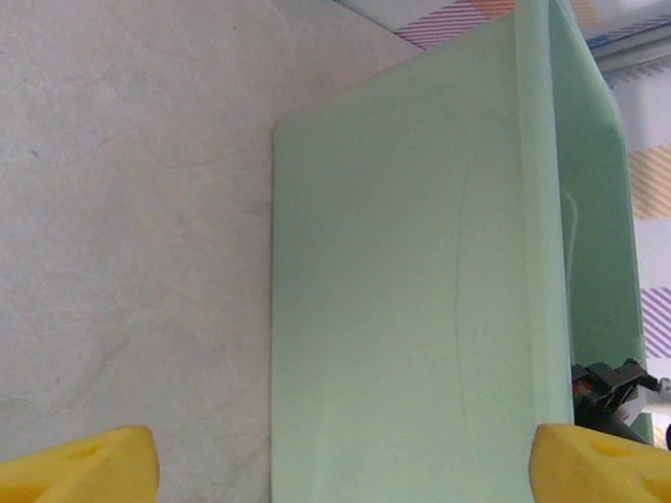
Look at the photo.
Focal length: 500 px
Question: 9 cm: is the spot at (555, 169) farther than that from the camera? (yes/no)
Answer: Yes

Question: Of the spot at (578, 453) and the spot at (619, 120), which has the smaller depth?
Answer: The spot at (578, 453)

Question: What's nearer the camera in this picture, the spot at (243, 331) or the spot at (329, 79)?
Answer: The spot at (243, 331)

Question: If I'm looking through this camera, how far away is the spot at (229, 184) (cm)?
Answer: Around 32 cm

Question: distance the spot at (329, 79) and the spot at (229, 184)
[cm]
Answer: Around 15 cm

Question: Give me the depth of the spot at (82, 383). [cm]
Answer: Around 24 cm

